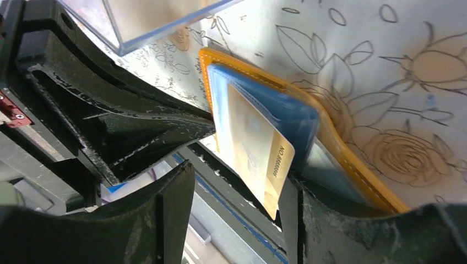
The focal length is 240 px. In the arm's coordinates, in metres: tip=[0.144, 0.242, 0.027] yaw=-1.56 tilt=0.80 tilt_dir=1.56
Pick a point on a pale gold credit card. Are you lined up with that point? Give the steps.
Pale gold credit card: pixel (261, 155)
Spot straight below the gripper: (243, 156)
Error right in the picture ≈ 0.015 m
Error up in the picture ≈ 0.018 m
Picture right, in the arm's axes = (cos(yaw), sin(yaw)) = (cos(-1.56), sin(-1.56)) = (0.011, -1.000)
Picture up, in the arm's axes = (-sin(yaw), cos(yaw)) = (1.000, 0.011)
Move = error right × picture right + error up × picture up = 0.015 × (0.011, -1.000) + 0.018 × (1.000, 0.011) = (0.018, -0.015) m
New position = tip + move = (0.144, 0.242) + (0.018, -0.015) = (0.162, 0.227) m
Length of the move = √(0.018² + (-0.015)²) = 0.023 m
Lined up (within 0.02 m)? 0.023 ≥ 0.02, so no
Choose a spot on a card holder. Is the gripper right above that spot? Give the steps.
Card holder: pixel (289, 114)
Spot straight below the gripper: (243, 156)
Error right in the picture ≈ 0.023 m
Error up in the picture ≈ 0.050 m
Picture right, in the arm's axes = (cos(yaw), sin(yaw)) = (cos(-1.56), sin(-1.56)) = (0.011, -1.000)
Picture up, in the arm's axes = (-sin(yaw), cos(yaw)) = (1.000, 0.011)
Move = error right × picture right + error up × picture up = 0.023 × (0.011, -1.000) + 0.050 × (1.000, 0.011) = (0.050, -0.022) m
New position = tip + move = (0.144, 0.242) + (0.050, -0.022) = (0.194, 0.220) m
Length of the move = √(0.050² + (-0.022)²) = 0.055 m
Lined up (within 0.02 m)? 0.055 ≥ 0.02, so no
